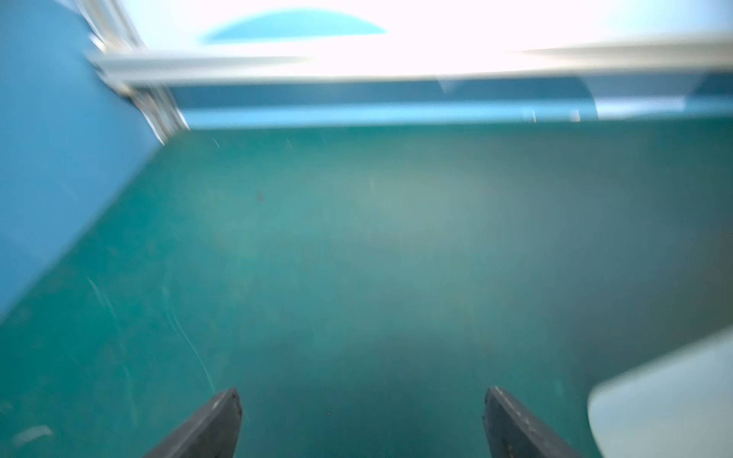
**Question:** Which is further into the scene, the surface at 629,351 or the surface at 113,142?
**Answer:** As for the surface at 629,351 and the surface at 113,142, the farther away is the surface at 113,142.

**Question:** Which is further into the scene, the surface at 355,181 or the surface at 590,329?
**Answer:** As for the surface at 355,181 and the surface at 590,329, the farther away is the surface at 355,181.

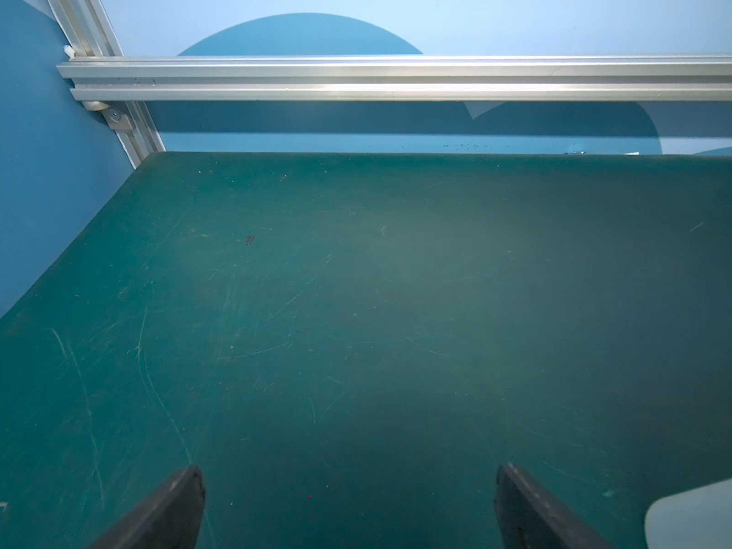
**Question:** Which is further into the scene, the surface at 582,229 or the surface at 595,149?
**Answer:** As for the surface at 582,229 and the surface at 595,149, the farther away is the surface at 595,149.

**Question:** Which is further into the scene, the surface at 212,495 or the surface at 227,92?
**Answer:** As for the surface at 212,495 and the surface at 227,92, the farther away is the surface at 227,92.

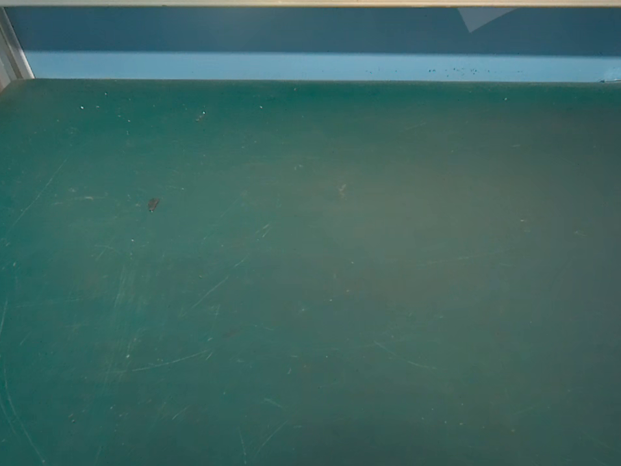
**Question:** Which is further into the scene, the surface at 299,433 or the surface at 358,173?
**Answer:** As for the surface at 299,433 and the surface at 358,173, the farther away is the surface at 358,173.

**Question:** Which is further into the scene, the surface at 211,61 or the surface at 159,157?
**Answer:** As for the surface at 211,61 and the surface at 159,157, the farther away is the surface at 211,61.

